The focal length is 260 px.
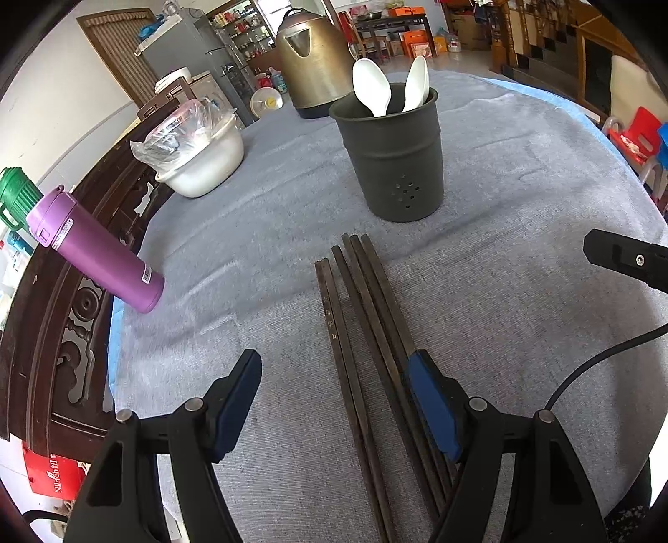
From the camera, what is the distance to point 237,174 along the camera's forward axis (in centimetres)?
38.4

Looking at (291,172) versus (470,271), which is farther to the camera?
(291,172)

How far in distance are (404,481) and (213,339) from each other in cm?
19.5

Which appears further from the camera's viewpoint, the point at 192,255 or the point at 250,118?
the point at 250,118

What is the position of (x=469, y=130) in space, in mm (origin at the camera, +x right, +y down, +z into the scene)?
(175, -199, 250)

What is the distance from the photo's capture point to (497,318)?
0.475 ft

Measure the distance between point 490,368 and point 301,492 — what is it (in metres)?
0.147

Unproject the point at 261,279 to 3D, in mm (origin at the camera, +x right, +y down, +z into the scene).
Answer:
(-67, -7, 233)

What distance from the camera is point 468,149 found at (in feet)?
0.765

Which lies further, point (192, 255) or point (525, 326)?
point (192, 255)

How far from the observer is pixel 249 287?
0.234 metres

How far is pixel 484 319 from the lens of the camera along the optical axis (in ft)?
0.486

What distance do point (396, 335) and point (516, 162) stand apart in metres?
0.232

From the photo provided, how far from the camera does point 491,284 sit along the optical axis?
15.7 centimetres

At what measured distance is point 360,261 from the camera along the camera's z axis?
194 mm

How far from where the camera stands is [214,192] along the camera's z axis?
1.241 ft

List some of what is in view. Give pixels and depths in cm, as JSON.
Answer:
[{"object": "chopsticks", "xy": [369, 335], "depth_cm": 16.7}]

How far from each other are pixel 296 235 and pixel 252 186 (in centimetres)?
15.1
